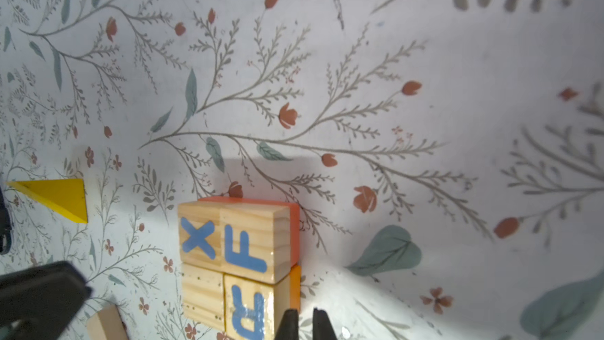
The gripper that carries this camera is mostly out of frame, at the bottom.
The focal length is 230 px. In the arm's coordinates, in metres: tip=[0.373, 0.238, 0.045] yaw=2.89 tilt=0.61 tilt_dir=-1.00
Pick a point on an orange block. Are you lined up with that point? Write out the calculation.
Orange block: pixel (295, 283)
Spot straight below the gripper: (328, 293)
Offset right in the picture ≈ -0.015 m
Offset up in the picture ≈ 0.005 m
Picture right, in the arm's axes = (cos(yaw), sin(yaw)) = (cos(2.89), sin(2.89)) = (-0.969, 0.249)
Picture up, in the arm's axes = (-sin(yaw), cos(yaw)) = (-0.249, -0.969)
Move = offset right × picture right + offset up × picture up = -0.015 × (-0.969, 0.249) + 0.005 × (-0.249, -0.969) = (0.013, -0.009) m
New position = tip + move = (0.373, 0.238) + (0.013, -0.009) = (0.386, 0.229) m
Distance to move = √(0.013² + (-0.009)²) = 0.016 m
Lined up (within 0.02 m)? 0.016 < 0.02, so yes
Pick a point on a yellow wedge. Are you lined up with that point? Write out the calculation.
Yellow wedge: pixel (53, 198)
Spot straight below the gripper: (328, 293)
Offset right in the picture ≈ -0.248 m
Offset up in the picture ≈ 0.040 m
Picture right, in the arm's axes = (cos(yaw), sin(yaw)) = (cos(2.89), sin(2.89)) = (-0.969, 0.249)
Picture up, in the arm's axes = (-sin(yaw), cos(yaw)) = (-0.249, -0.969)
Move = offset right × picture right + offset up × picture up = -0.248 × (-0.969, 0.249) + 0.040 × (-0.249, -0.969) = (0.230, -0.101) m
New position = tip + move = (0.373, 0.238) + (0.230, -0.101) = (0.603, 0.137) m
Distance to move = √(0.230² + (-0.101)²) = 0.251 m
Lined up (within 0.02 m)? 0.251 ≥ 0.02, so no
